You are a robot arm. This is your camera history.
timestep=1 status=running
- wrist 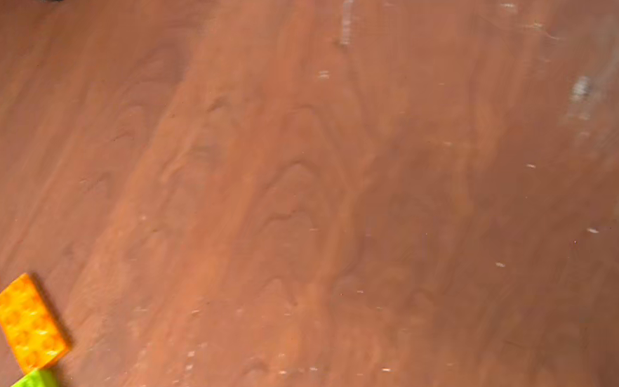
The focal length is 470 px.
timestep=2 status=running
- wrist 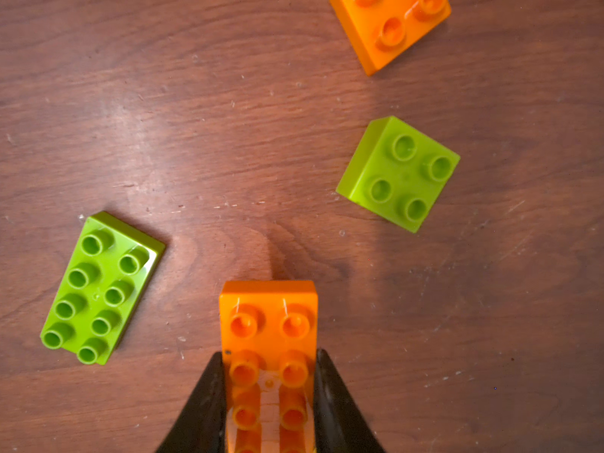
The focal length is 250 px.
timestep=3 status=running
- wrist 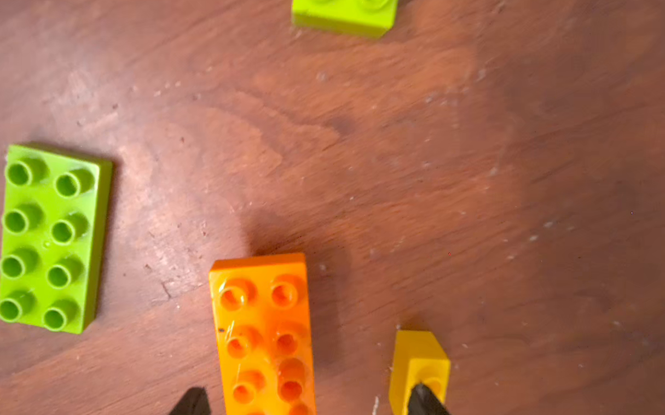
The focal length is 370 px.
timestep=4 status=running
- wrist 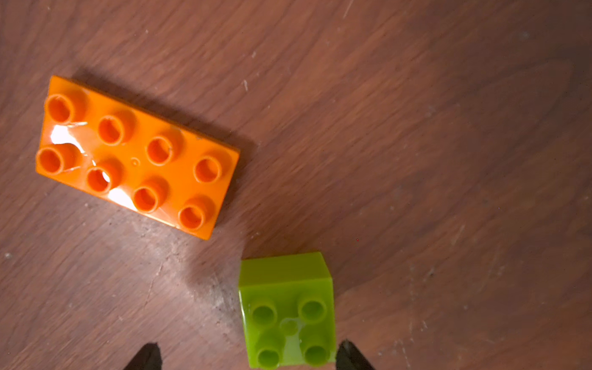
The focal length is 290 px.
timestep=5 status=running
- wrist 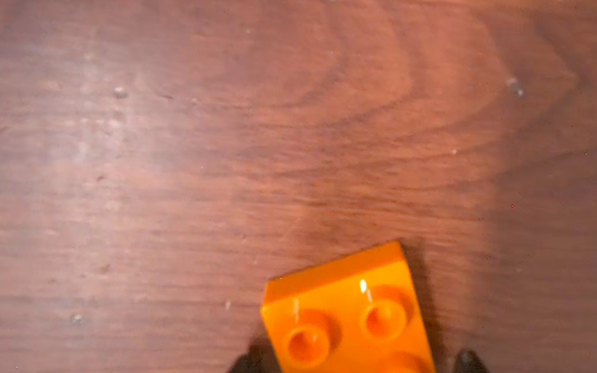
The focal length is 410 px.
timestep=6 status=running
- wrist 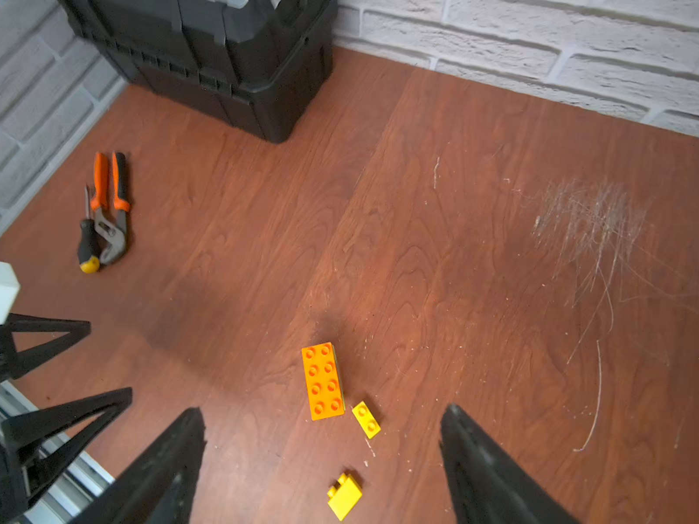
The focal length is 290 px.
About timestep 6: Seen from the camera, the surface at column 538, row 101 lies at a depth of 50.0 cm.
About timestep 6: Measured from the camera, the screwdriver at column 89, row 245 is 40.9 cm away.
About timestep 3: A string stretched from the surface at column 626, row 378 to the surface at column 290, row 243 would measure 16.4 cm.
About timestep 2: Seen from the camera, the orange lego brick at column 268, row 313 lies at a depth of 8.2 cm.
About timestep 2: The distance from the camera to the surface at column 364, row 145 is 10.9 cm.
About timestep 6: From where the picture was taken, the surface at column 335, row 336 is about 37.5 cm away.
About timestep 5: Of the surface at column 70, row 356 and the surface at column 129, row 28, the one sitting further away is the surface at column 70, row 356.
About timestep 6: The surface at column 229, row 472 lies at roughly 32.6 cm from the camera.
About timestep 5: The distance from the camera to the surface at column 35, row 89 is 8.7 cm.
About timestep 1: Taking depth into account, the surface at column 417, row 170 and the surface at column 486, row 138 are 4.3 cm apart.
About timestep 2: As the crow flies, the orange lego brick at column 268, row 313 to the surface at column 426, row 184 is 7.7 cm.
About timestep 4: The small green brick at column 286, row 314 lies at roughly 9.8 cm from the camera.
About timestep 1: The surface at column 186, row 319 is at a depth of 29.3 cm.
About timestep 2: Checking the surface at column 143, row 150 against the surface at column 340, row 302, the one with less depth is the surface at column 143, row 150.
